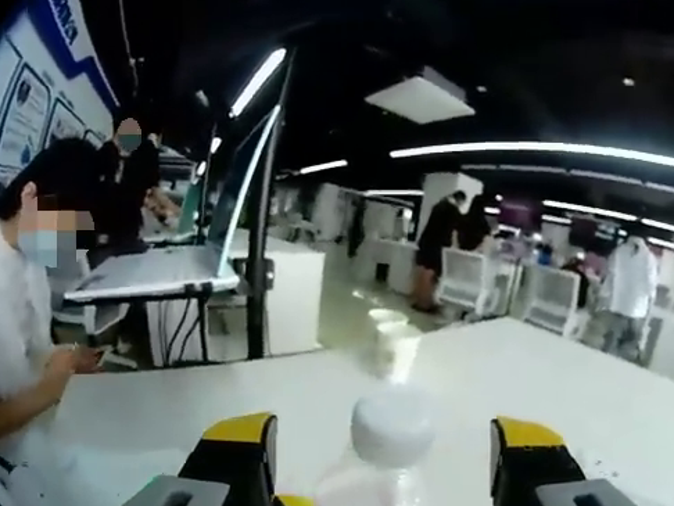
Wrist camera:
Prompt: If someone denied that the paper cup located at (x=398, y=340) is nearer the camera than the bottle located at (x=370, y=496), would they be right or wrong?
Response: Right.

Prompt: In a depth map where nearer surfaces are rendered brighter, which of the paper cup or the bottle located at (x=370, y=496) would appear brighter?
Response: The bottle.

